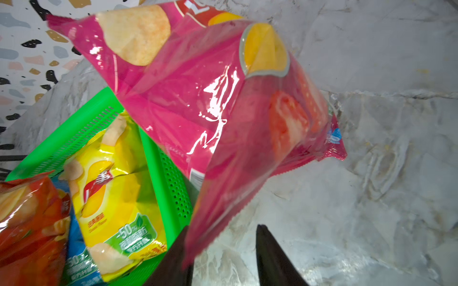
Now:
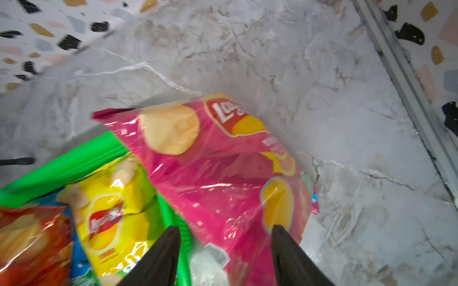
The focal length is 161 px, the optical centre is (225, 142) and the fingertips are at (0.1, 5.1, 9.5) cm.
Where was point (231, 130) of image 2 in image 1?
[206, 22]
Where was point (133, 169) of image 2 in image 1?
[122, 127]
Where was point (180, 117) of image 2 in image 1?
[145, 14]
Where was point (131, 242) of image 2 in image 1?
[120, 205]
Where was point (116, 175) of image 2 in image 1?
[105, 135]
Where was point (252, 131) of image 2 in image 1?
[228, 19]
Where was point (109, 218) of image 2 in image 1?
[98, 181]
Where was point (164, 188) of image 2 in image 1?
[132, 103]
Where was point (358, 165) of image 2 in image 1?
[392, 88]
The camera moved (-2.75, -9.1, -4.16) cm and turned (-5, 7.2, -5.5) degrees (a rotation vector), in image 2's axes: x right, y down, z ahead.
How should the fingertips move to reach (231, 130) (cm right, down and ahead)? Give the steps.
Match in image 1: (206, 22)
Lens distortion: small
Without the rotation = (206, 22) rotated by (5, -7.2, 5.5) degrees = (196, -7)
Shift in y = -7 - 130 = -137 px
Pixels from centre = -7 - 142 = -149 px
Depth = (focal length · move down - pixels from centre · move ahead) / shift = (161 · (-9.1) - (-149) · (-4.16)) / (-137) = (-1465.1 - 619.84) / (-137) = -2084.94 / (-137) = 15.2 cm
Right of the camera = (x - centre x) · depth / focal length = (231 - 225) · 15.2 / 161 = 0.6 cm
Down from the camera = (y - centre y) · depth / focal length = (130 - 142) · 15.2 / 161 = -1.1 cm
From the fingertips = (right, down, depth) - fingertips = (0.6, -1.1, 15.2) - (0.1, 5.1, 9.5) = (0.5, -6.2, 5.7) cm
Would the fingertips close on that exact spot? no
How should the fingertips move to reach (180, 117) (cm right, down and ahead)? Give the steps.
Match in image 1: (145, 14)
Lens distortion: small
Without the rotation = (145, 14) rotated by (5, -7.2, 5.5) degrees = (126, -31)
Shift in y = -31 - 117 = -148 px
Pixels from centre = -31 - 142 = -173 px
Depth = (focal length · move down - pixels from centre · move ahead) / shift = (161 · (-9.1) - (-173) · (-4.16)) / (-148) = (-1465.1 - 719.68) / (-148) = -2184.78 / (-148) = 14.8 cm
Right of the camera ≈ -4.2 cm
Down from the camera ≈ -2.1 cm
From the fingertips = (right, down, depth) - fingertips = (-4.2, -2.1, 14.8) - (0.1, 5.1, 9.5) = (-4.3, -7.2, 5.3) cm
Would the fingertips close on that exact spot? no
